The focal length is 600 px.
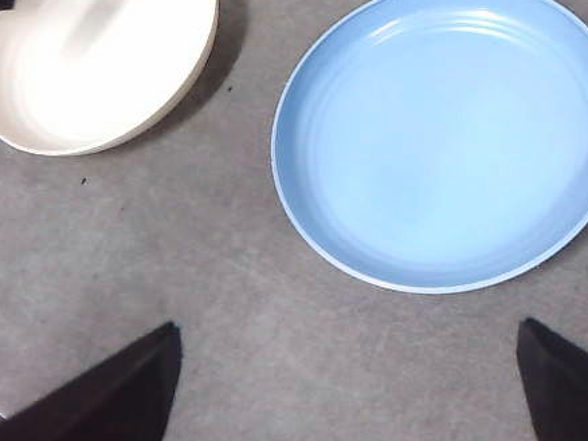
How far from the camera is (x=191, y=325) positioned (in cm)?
37.6

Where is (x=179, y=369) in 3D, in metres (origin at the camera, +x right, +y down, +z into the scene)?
(-0.023, 0.030, 0.127)

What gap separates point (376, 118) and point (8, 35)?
0.305 metres

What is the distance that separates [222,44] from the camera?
1.464ft

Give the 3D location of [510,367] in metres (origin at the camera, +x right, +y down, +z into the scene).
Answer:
(0.111, 0.076, 0.305)

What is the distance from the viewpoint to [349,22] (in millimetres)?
381

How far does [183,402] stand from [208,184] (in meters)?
0.137

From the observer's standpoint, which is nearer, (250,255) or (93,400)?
(93,400)

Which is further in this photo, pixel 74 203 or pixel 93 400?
pixel 74 203

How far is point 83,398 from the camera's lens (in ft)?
0.309

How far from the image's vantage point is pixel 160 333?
0.387 feet

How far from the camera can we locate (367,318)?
0.341 meters

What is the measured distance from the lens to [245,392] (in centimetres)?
35.1

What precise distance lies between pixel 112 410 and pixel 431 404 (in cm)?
24.6

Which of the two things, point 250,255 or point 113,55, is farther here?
point 113,55

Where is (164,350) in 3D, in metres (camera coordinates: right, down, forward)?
(-0.024, 0.024, 0.116)

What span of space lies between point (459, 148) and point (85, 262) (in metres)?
0.256

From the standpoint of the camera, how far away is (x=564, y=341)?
0.352ft

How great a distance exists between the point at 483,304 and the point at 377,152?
0.111 meters

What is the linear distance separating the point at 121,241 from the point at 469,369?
0.781 feet

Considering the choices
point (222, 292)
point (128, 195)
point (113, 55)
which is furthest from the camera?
point (113, 55)

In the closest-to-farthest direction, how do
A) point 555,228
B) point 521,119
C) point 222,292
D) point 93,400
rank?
point 93,400 < point 555,228 < point 521,119 < point 222,292

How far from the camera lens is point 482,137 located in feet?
1.138
